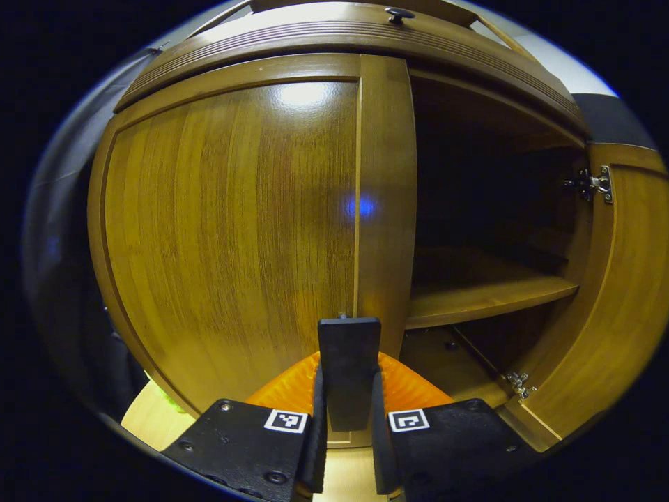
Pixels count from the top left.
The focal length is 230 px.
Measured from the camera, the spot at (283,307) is 14 centimetres away.
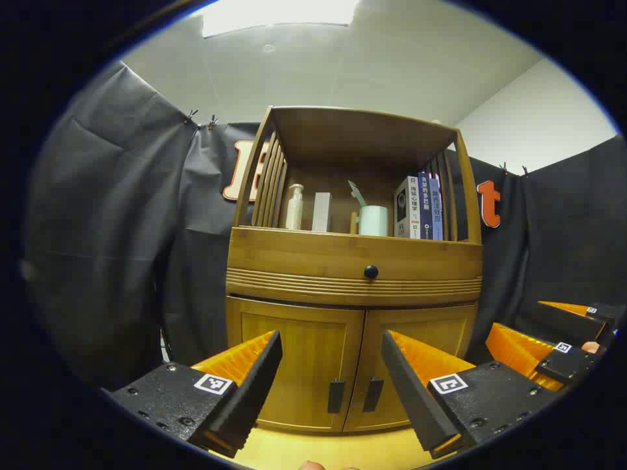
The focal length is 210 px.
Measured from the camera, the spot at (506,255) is 69 centimetres away.
